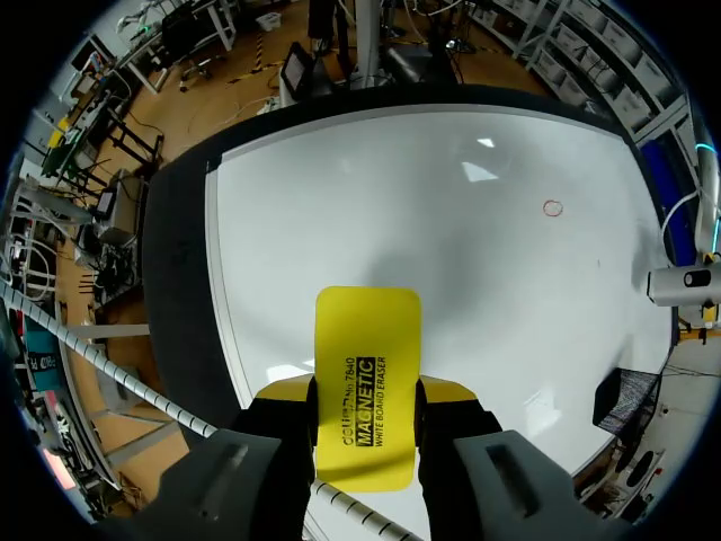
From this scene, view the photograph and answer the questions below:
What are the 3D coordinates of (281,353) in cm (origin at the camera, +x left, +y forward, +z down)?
(7.5, 19.1, 6.8)

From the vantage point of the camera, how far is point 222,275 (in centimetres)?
20.0

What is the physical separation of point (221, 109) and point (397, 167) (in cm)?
171.7

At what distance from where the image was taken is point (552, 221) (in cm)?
20.6

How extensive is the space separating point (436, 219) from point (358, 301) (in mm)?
141

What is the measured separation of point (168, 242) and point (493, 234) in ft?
1.179

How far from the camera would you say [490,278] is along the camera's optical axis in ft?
0.652

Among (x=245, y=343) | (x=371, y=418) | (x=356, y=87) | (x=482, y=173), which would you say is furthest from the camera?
(x=356, y=87)

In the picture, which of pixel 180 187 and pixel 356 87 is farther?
pixel 356 87

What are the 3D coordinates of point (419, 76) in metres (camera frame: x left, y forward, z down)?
(-0.234, 0.752, -0.879)

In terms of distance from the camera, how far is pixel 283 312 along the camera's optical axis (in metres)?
0.196

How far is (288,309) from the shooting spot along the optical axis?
0.643ft

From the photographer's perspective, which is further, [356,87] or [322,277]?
[356,87]

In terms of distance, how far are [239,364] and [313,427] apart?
5.84 inches

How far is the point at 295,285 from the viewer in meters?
0.198

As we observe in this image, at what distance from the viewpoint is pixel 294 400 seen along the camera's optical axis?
75 mm

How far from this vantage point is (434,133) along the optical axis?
0.219m

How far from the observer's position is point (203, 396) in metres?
0.186

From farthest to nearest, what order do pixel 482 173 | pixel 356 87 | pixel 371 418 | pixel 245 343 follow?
pixel 356 87, pixel 482 173, pixel 245 343, pixel 371 418

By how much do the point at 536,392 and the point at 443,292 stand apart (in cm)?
16.2

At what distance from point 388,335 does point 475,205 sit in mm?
176

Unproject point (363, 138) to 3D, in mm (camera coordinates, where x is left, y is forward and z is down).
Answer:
(3, 217, -143)
